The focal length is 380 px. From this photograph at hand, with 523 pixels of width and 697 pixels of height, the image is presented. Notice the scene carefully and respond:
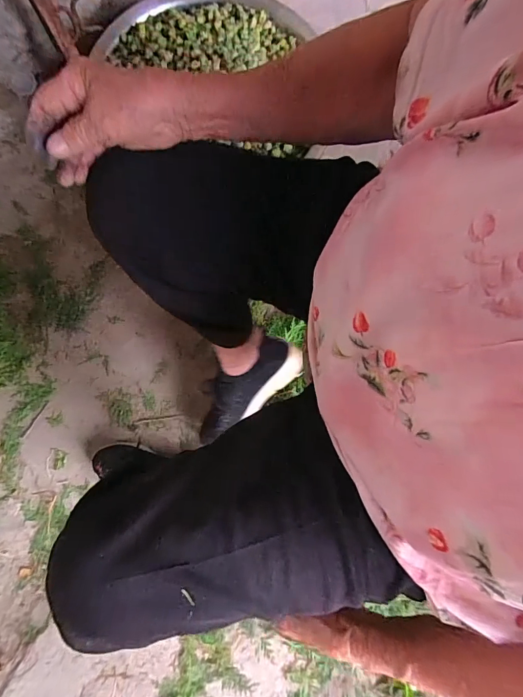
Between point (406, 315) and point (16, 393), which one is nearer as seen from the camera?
point (406, 315)

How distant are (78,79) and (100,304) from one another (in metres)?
0.521

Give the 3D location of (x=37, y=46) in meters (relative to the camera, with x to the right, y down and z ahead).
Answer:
(-0.429, -0.580, 0.664)

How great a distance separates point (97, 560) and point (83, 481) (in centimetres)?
49.9

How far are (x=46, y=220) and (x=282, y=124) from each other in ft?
2.134

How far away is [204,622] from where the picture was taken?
0.922ft

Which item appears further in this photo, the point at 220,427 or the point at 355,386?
the point at 220,427

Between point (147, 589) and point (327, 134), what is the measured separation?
1.234 ft

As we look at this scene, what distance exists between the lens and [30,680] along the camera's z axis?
0.665 meters

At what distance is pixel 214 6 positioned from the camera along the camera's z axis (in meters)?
0.665

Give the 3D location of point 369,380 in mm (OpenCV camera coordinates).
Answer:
(75, 21, 277)

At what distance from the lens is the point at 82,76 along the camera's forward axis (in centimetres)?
26.3

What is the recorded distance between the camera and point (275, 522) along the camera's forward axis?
11.79 inches

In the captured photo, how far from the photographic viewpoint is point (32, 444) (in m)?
0.704

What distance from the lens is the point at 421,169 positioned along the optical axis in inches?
9.45

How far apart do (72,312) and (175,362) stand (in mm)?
229

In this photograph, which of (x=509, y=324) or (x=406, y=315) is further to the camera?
(x=406, y=315)

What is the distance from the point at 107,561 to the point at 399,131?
0.369 m

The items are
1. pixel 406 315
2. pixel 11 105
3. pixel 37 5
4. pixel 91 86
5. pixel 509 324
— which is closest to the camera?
pixel 509 324

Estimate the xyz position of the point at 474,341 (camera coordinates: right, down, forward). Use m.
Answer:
(0.113, -0.005, 0.213)

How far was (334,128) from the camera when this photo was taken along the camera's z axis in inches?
12.26

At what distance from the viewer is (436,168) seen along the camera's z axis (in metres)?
0.228

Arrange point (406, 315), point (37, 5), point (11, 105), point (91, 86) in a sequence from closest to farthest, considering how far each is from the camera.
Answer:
point (406, 315)
point (91, 86)
point (37, 5)
point (11, 105)
